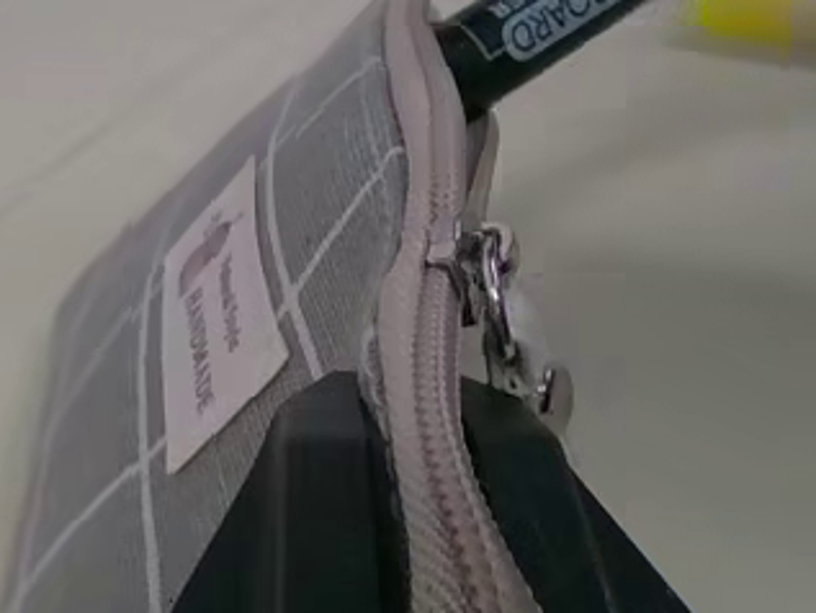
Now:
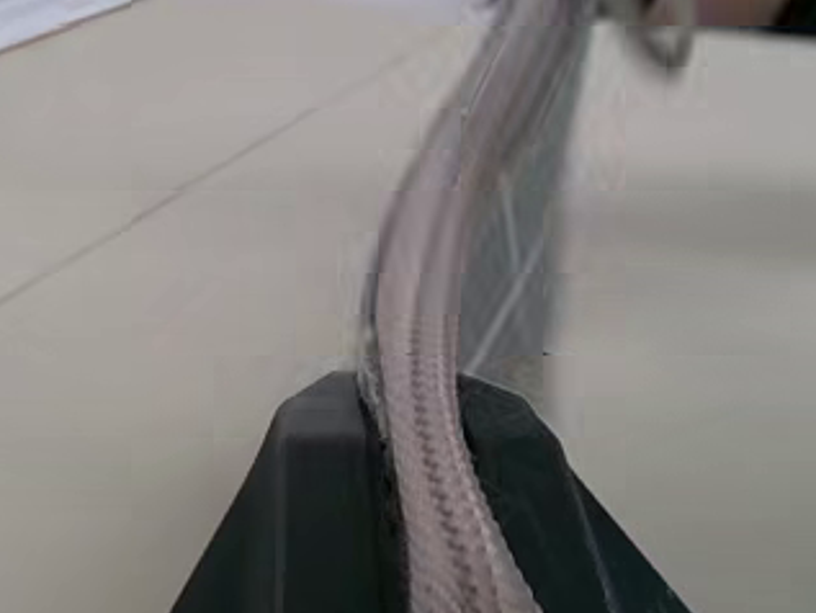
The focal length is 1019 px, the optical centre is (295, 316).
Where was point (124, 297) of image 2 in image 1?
[219, 111]
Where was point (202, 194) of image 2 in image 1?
[291, 13]
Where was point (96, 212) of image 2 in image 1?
[191, 44]
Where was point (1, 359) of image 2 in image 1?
[108, 178]
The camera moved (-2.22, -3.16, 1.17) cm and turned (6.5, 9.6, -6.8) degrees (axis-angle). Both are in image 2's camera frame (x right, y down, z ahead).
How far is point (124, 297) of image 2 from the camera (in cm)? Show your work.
In image 1: (219, 111)
Lens distortion: small
With the camera's turn undone = (219, 111) rotated by (-6.5, -9.6, 6.8) degrees = (65, 208)
Parallax in y = 208 - 297 = -89 px
Pixels from centre = 208 - 316 = -108 px
Depth = (focal length × move down - pixels from centre × move ahead) / parallax = (1019 × (-3.16) - (-108) × 1.17) / (-89) = (-3220.04 - (-126.36)) / (-89) = -3093.68 / (-89) = 34.8 cm
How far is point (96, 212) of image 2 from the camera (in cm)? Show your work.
In image 1: (191, 44)
Lens distortion: small
With the camera's turn undone = (191, 44) rotated by (-6.5, -9.6, 6.8) degrees = (46, 138)
Parallax in y = 138 - 212 = -74 px
Pixels from centre = 138 - 316 = -178 px
Depth = (focal length × move down - pixels from centre × move ahead) / parallax = (1019 × (-3.16) - (-178) × 1.17) / (-74) = (-3220.04 - (-208.26)) / (-74) = -3011.78 / (-74) = 40.7 cm
